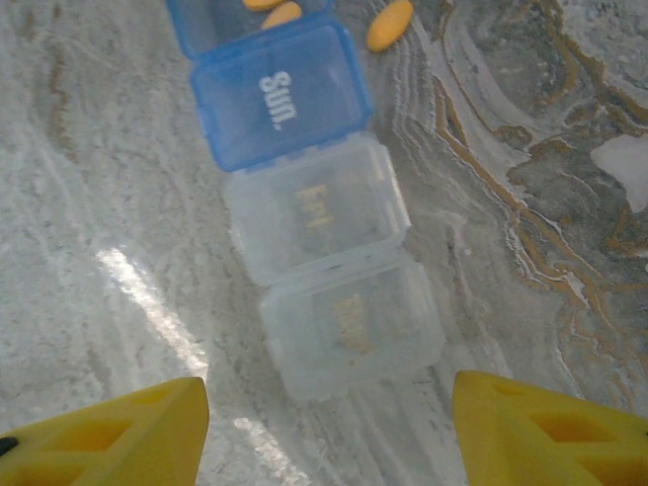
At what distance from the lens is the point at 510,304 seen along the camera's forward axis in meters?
0.113

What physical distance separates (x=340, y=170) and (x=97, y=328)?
89 millimetres

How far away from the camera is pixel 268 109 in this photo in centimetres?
9.3

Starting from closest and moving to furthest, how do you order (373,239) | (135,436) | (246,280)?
(135,436) < (373,239) < (246,280)

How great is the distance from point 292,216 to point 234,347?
48 mm

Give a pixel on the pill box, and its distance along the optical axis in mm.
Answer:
(314, 253), 96 mm

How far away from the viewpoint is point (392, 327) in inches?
4.00

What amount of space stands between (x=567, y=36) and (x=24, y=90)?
0.527ft

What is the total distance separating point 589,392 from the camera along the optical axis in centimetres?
11.3

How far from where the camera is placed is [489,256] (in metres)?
0.113

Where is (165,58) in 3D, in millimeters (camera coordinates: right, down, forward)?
(-48, -55, 117)

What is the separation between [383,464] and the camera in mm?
116

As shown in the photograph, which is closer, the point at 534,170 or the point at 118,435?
the point at 118,435

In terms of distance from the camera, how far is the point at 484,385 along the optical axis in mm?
81

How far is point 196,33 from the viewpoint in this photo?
11.3 centimetres

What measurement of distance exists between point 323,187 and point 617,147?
0.281ft

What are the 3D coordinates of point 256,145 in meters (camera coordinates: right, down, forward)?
(-0.016, -0.023, 0.093)

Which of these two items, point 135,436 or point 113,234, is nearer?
point 135,436
